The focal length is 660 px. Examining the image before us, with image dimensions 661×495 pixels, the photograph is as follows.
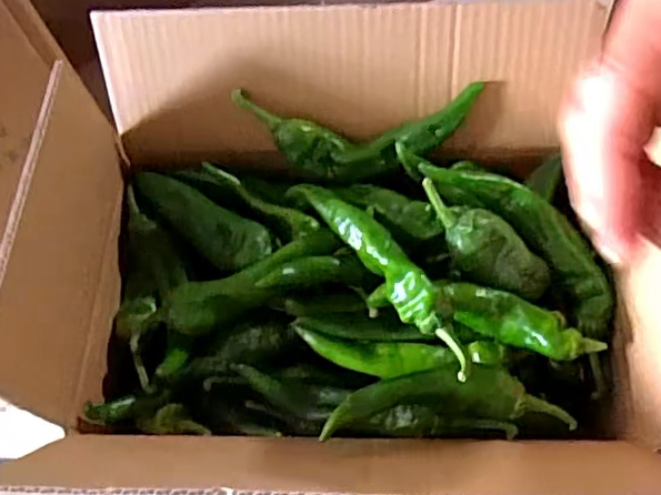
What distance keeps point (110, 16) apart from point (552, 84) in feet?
0.849

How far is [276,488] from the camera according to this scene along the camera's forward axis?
0.829 ft

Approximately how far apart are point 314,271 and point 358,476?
11.0cm

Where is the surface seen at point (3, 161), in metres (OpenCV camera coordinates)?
(-0.306, -0.081, 0.621)

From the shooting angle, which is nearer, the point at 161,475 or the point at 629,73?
the point at 629,73

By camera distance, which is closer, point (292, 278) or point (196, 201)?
point (292, 278)

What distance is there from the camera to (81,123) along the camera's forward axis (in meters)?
0.416

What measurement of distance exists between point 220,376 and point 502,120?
0.740 ft

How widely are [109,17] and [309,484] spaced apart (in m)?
0.279

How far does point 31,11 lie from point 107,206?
28.2cm

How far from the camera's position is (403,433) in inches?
13.26

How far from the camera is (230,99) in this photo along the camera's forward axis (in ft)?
1.306

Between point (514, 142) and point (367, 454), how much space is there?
21.3 cm

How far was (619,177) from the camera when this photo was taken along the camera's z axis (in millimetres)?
196

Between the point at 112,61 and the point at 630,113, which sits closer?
the point at 630,113

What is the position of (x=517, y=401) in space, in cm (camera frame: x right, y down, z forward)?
(8.9, 7.4, 31.5)

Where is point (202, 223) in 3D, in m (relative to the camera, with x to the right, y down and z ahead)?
(-0.075, -0.014, 0.389)

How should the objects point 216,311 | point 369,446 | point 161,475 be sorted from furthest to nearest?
point 216,311 → point 369,446 → point 161,475

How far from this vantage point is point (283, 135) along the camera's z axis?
0.386 m

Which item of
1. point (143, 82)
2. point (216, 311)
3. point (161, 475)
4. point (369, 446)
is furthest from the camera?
point (143, 82)

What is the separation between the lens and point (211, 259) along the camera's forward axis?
379mm

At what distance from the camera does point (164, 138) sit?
41.8 centimetres

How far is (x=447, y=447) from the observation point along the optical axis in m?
0.314
